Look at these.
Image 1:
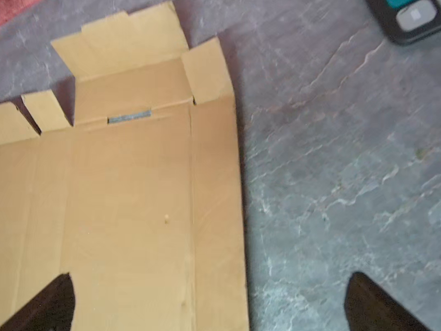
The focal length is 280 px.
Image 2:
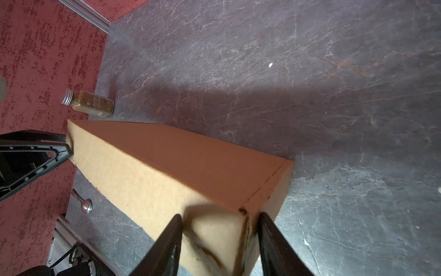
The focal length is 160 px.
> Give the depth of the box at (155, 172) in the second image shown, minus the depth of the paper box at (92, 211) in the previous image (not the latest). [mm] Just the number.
-186
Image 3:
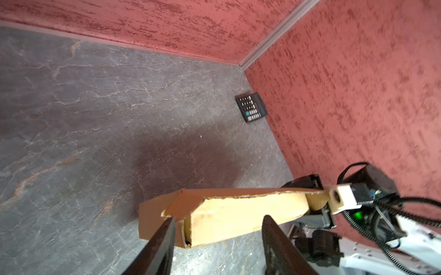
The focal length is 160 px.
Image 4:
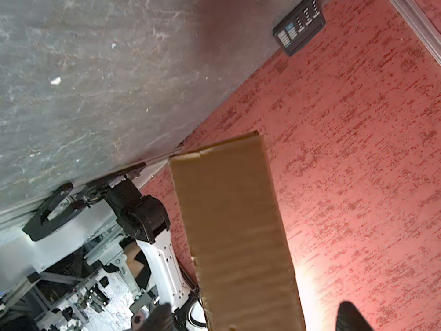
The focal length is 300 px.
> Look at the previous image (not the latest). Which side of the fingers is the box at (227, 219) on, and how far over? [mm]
12 to the right
